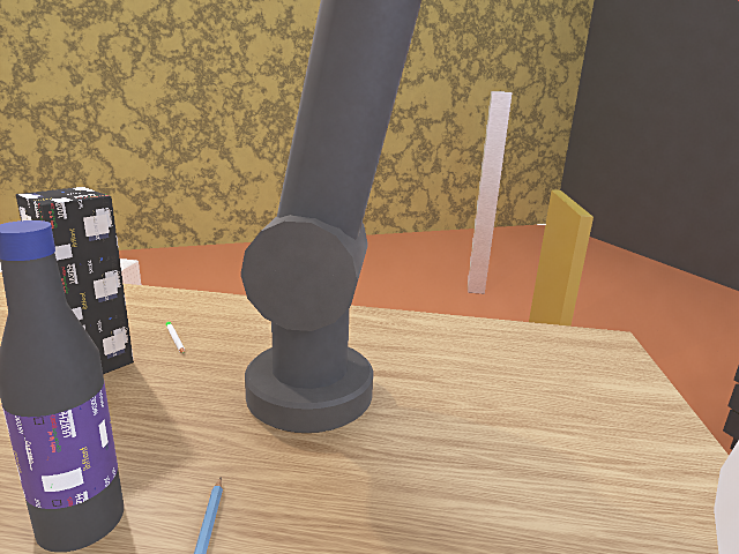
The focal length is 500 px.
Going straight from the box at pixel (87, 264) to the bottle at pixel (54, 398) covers 24.8 centimeters.
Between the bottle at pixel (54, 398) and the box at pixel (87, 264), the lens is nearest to the bottle.
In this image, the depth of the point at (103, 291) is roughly 54.9 centimeters.
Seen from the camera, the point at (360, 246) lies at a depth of 49.3 centimeters.
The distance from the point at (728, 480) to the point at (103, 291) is 56.2 centimeters.
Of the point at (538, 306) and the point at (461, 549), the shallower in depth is the point at (461, 549).
